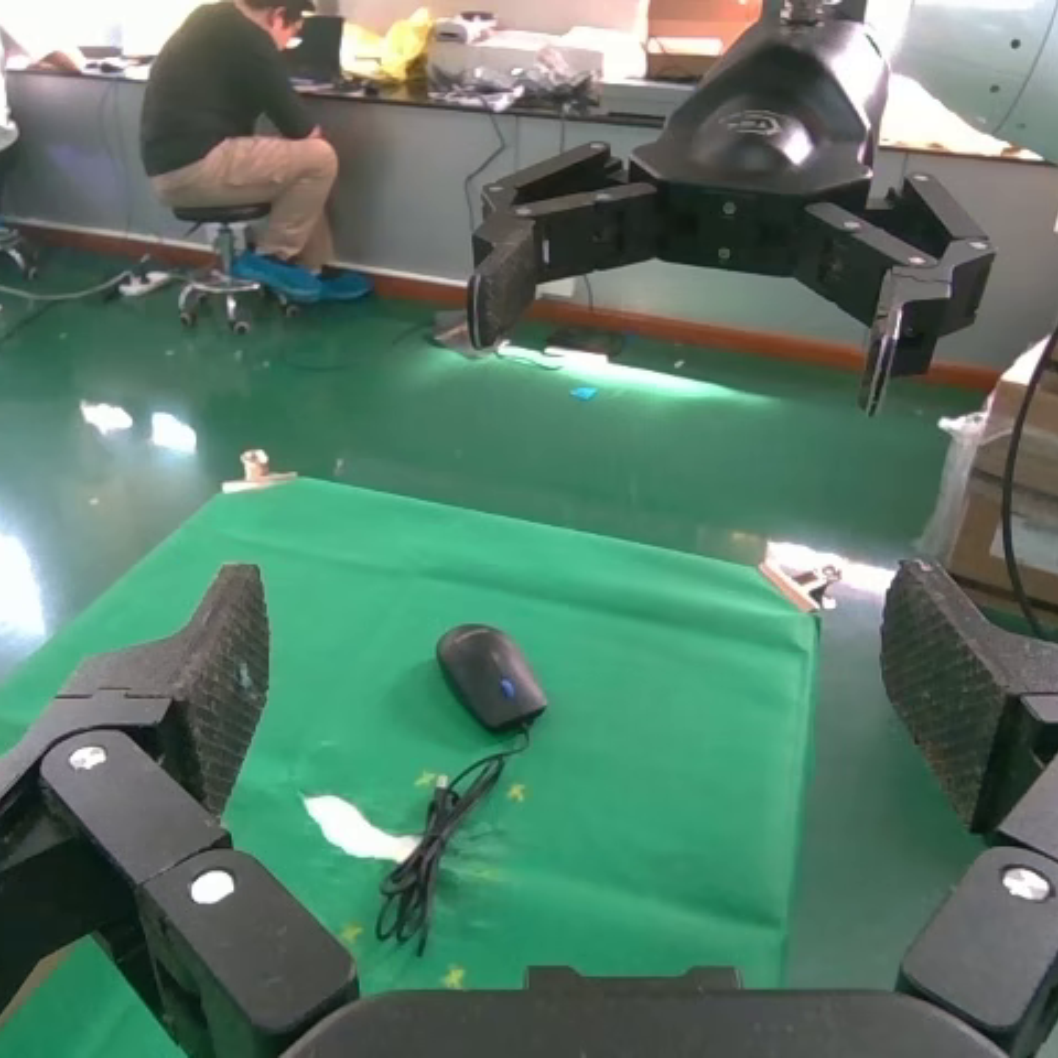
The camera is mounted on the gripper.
[request] How much is the width of the mouse near (492, 682)? Report lengths in millimetres. Leave out the unit.
[reply] 65
